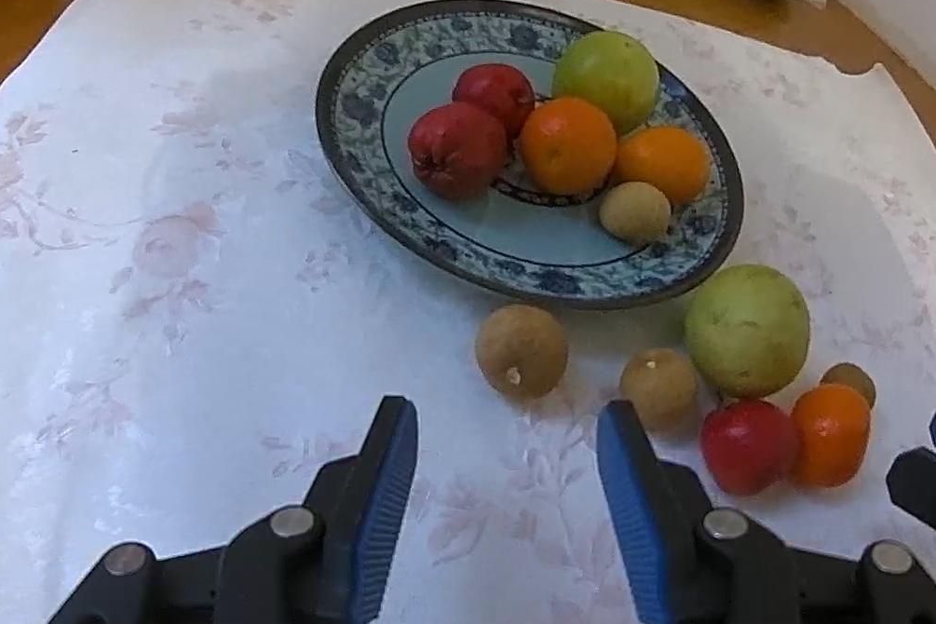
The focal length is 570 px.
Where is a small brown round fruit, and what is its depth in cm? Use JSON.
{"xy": [518, 344], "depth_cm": 15.5}
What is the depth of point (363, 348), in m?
0.166
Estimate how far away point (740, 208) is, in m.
0.216
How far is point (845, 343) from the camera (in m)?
0.218
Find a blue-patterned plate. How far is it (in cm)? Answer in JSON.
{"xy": [523, 242], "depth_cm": 19.7}
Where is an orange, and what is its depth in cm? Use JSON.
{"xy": [570, 142], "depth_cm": 19.2}
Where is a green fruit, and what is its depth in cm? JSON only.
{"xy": [746, 318], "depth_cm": 15.9}
